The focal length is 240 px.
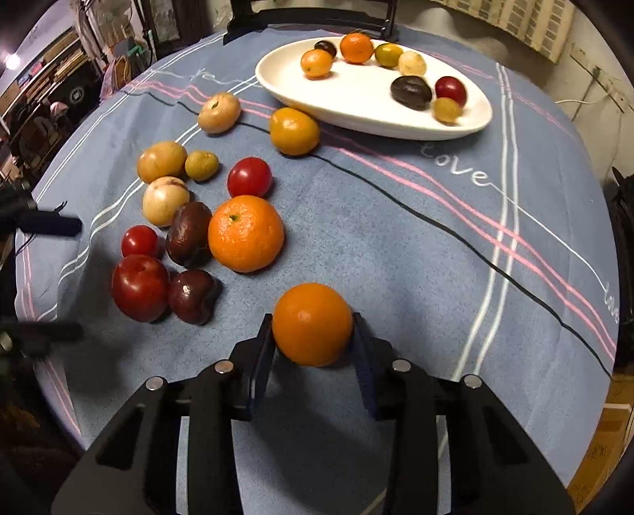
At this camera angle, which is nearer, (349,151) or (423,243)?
(423,243)

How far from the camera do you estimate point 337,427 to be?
0.107 m

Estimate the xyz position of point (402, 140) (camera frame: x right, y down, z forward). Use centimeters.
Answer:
(7.6, -10.1, 18.1)

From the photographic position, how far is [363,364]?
8.6 centimetres

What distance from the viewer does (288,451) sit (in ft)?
0.335

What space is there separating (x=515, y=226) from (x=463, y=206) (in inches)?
2.00

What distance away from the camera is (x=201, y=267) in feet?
0.484

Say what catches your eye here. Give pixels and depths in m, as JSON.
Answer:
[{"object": "white oval plate", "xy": [357, 103], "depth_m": 0.199}, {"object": "large orange", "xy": [246, 234], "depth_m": 0.122}, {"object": "yellow-orange fruit", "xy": [294, 131], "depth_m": 0.161}, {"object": "cloth", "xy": [456, 166], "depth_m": 0.167}]

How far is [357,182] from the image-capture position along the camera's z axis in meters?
0.166

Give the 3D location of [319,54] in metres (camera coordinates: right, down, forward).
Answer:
(0.006, -0.227, 0.200)

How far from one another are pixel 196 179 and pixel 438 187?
18.8 cm

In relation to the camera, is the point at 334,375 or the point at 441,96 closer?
the point at 334,375

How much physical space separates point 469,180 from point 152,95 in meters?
0.448

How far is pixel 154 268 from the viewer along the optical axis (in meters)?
0.122

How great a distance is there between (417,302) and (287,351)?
3.12 inches

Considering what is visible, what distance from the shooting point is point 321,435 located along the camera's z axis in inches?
4.15

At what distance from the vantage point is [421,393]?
0.061 metres

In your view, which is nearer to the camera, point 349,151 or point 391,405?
point 391,405
